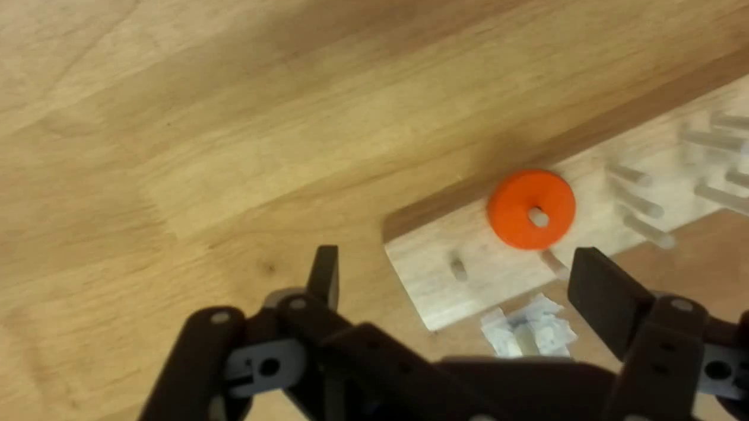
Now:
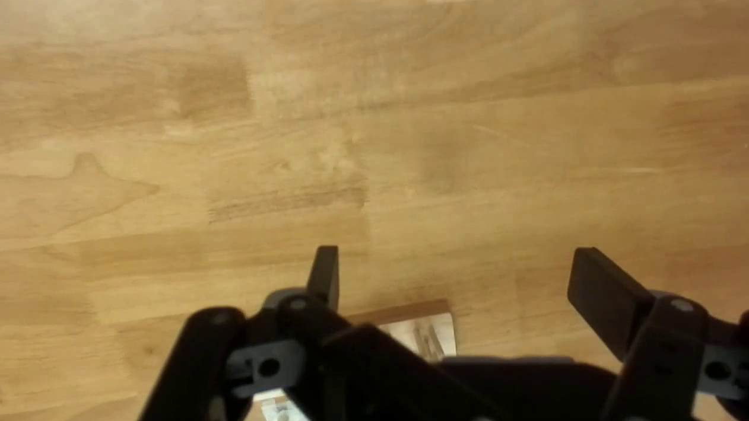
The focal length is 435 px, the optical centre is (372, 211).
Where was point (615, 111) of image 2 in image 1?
out of view
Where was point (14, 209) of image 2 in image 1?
out of view
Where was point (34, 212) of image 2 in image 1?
[7, 56]
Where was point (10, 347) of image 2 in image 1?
[58, 315]
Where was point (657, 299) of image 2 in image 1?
on the gripper
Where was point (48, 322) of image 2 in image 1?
[98, 258]
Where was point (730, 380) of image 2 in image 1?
on the gripper
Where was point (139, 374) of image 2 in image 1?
hidden
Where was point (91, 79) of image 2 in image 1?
out of view
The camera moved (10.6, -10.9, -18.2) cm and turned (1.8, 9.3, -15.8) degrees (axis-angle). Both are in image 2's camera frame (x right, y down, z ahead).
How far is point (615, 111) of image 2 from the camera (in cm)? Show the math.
In image 1: out of view, so can't triangulate
Depth: about 36.8 cm
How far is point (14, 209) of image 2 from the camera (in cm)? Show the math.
In image 1: out of view, so can't triangulate
Depth: about 34.8 cm
